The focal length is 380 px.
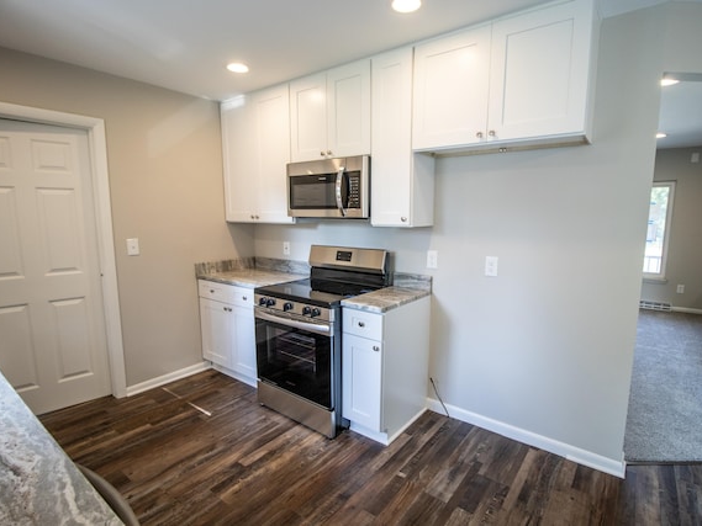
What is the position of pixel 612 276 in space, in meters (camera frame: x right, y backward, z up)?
(1.42, -2.03, -0.07)

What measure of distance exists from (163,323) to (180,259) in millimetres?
558

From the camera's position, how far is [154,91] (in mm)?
3034

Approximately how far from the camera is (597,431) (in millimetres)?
2154

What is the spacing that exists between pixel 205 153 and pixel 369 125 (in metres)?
1.68

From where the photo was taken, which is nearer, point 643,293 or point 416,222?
point 416,222

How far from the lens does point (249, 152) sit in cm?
328

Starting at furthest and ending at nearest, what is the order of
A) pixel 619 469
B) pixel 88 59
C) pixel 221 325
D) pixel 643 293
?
pixel 643 293, pixel 221 325, pixel 88 59, pixel 619 469

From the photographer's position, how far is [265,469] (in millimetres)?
2195

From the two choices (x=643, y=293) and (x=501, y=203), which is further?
(x=643, y=293)

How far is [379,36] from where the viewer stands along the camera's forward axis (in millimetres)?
2174

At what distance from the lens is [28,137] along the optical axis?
2.56 meters

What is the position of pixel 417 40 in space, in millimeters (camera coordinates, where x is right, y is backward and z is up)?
(393, -2221, 1311)

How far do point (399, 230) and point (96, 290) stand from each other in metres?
2.33

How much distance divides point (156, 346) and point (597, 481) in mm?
3239

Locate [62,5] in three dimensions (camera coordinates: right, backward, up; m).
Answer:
(-1.41, -1.89, 1.26)

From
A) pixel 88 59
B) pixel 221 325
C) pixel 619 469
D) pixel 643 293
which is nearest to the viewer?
pixel 619 469

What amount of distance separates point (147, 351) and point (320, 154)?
2135mm

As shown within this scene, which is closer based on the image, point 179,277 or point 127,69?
point 127,69

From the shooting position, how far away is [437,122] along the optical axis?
2.20 meters

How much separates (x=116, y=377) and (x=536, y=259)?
317 cm

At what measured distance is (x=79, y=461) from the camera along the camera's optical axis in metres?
2.27

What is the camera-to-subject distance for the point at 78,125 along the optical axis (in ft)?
8.82
